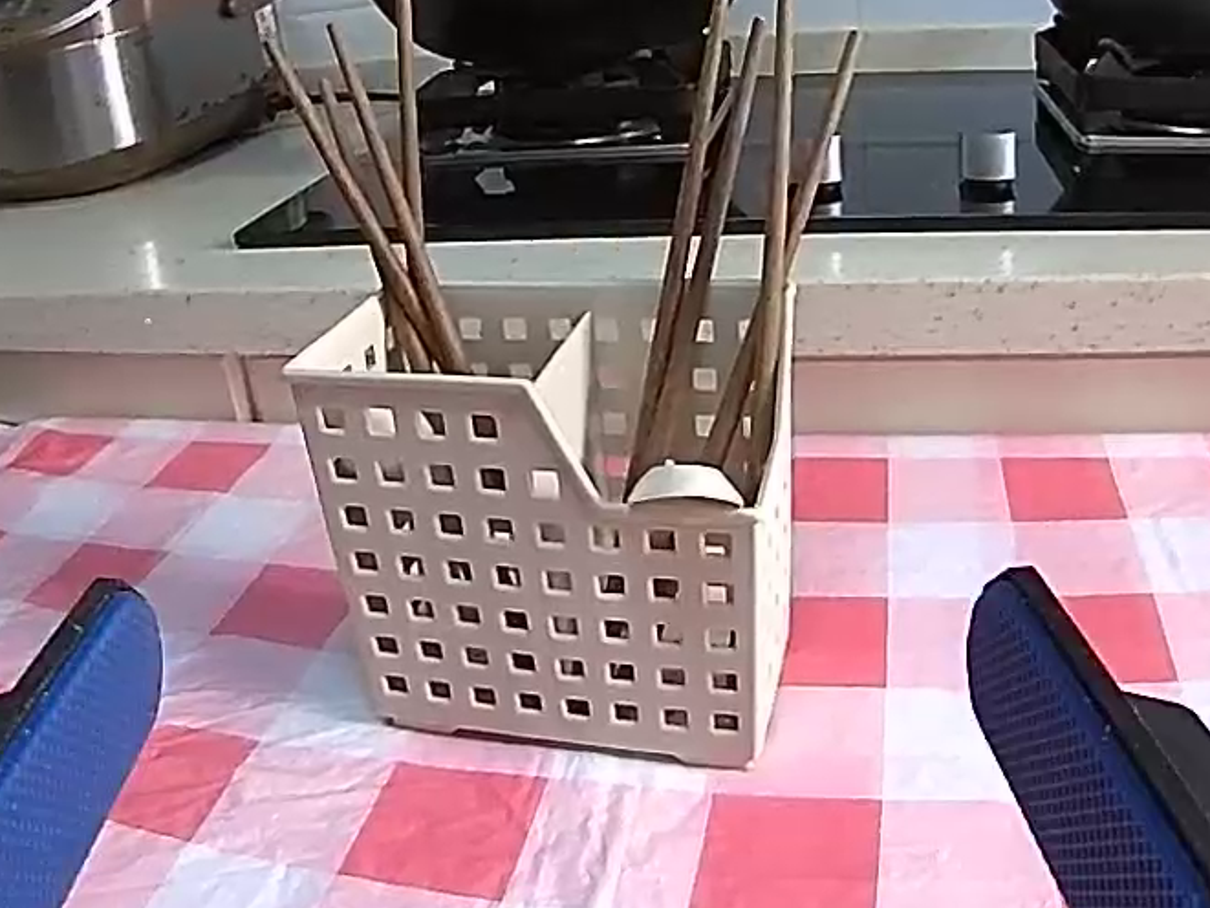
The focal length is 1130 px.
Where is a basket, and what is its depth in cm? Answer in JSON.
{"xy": [515, 601], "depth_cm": 35.1}
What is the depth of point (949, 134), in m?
0.749
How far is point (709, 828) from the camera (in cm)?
33.2
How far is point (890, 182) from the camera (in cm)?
64.9
